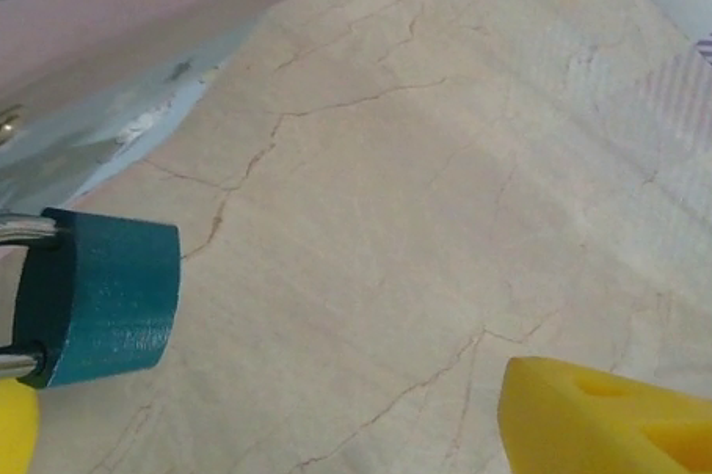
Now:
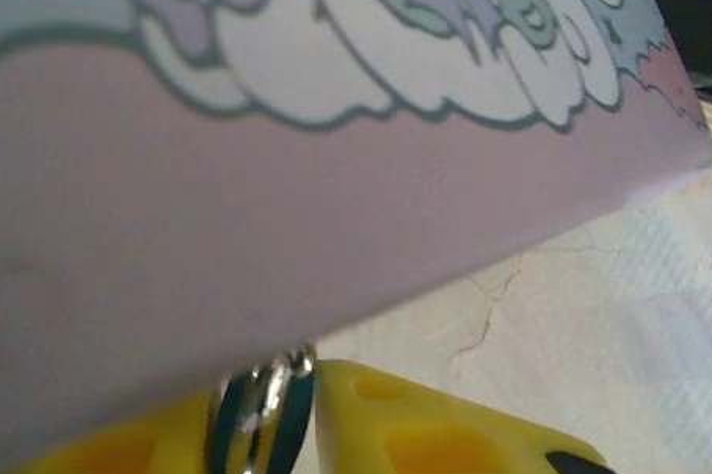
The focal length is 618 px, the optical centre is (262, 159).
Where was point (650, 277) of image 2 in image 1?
[494, 95]
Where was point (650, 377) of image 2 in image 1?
[499, 203]
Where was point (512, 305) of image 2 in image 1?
[261, 187]
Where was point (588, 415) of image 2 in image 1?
[399, 273]
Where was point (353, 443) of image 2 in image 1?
on the gripper
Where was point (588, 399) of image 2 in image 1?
[399, 255]
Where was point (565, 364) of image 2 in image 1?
[357, 229]
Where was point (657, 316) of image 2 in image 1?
[508, 134]
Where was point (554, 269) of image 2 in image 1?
[333, 128]
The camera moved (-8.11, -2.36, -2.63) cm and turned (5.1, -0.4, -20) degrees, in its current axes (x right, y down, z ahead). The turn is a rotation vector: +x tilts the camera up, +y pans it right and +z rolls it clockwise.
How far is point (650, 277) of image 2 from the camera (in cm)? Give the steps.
Same point in image 1: (494, 95)
Lens distortion: small
Without the rotation = (494, 95) rotated by (-5.1, 0.4, 20) degrees = (497, 233)
Parallax in x = 497 - 650 = -153 px
Pixels from centre = 497 - 262 = 235 px
Depth = (focal length * move right - pixels from centre * move ahead) / parallax = (618 * (-8.11) - 235 * (-2.63)) / (-153) = (-5011.98 - (-618.05)) / (-153) = -4393.93 / (-153) = 28.7 cm
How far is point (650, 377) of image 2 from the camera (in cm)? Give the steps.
Same point in image 1: (499, 203)
Lens distortion: small
Without the rotation = (499, 203) rotated by (-5.1, 0.4, 20) degrees = (468, 339)
Parallax in x = 468 - 650 = -182 px
Pixels from centre = 468 - 262 = 206 px
Depth = (focal length * move right - pixels from centre * move ahead) / parallax = (618 * (-8.11) - 206 * (-2.63)) / (-182) = (-5011.98 - (-541.78)) / (-182) = -4470.2 / (-182) = 24.6 cm
